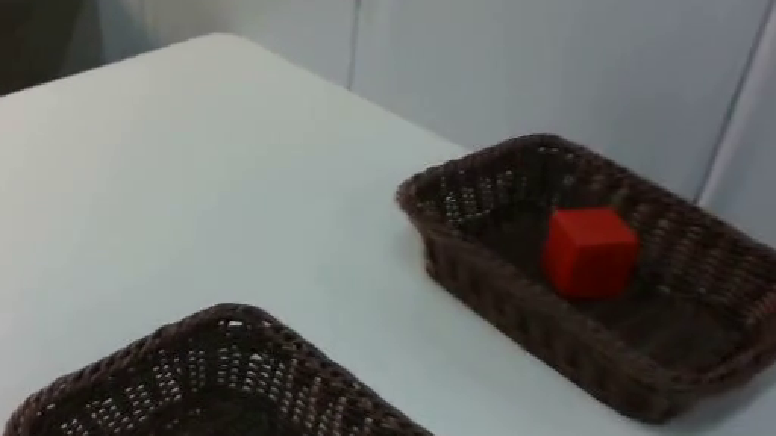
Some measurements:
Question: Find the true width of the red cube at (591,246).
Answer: ~6.7 cm

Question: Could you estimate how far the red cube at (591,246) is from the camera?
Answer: ~67.6 cm

